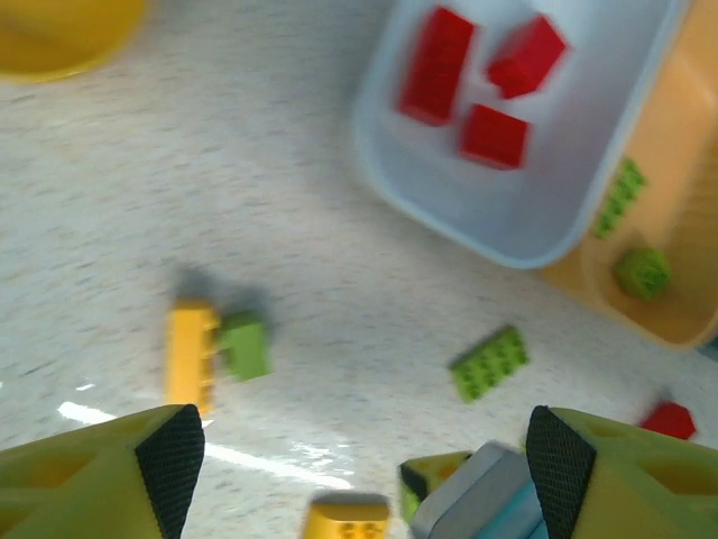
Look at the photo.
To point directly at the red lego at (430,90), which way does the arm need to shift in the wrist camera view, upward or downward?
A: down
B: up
B: up
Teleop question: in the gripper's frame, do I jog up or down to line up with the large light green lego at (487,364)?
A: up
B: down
B: down
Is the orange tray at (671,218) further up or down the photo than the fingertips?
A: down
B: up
B: up
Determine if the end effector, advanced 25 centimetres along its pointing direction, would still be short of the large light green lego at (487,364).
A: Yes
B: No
B: No
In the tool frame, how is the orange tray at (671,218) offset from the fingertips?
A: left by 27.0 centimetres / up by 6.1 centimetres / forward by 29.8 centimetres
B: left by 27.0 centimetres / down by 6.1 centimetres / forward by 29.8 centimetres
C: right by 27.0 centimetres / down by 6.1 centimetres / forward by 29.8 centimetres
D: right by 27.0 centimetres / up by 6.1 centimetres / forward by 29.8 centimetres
C: right by 27.0 centimetres / down by 6.1 centimetres / forward by 29.8 centimetres
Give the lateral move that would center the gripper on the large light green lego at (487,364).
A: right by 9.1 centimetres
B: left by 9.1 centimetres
A: right by 9.1 centimetres
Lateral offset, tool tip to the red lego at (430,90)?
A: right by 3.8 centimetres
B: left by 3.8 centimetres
A: right by 3.8 centimetres
